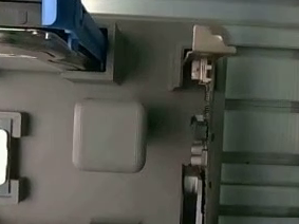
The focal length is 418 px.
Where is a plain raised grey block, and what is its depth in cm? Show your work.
Pixel: (108, 134)
Edge pixels: (73, 134), (145, 138)
Size in the image = sqrt((145 - 73)**2 + (138 - 134)**2) = 72 px
Real size ~ 2.8 cm
Distance = focal length * real size / size in the image = 418 * 2.8 / 72 = 16.3 cm
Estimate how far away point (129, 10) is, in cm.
30.7
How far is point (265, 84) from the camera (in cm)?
30.8
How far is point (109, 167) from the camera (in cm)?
16.5
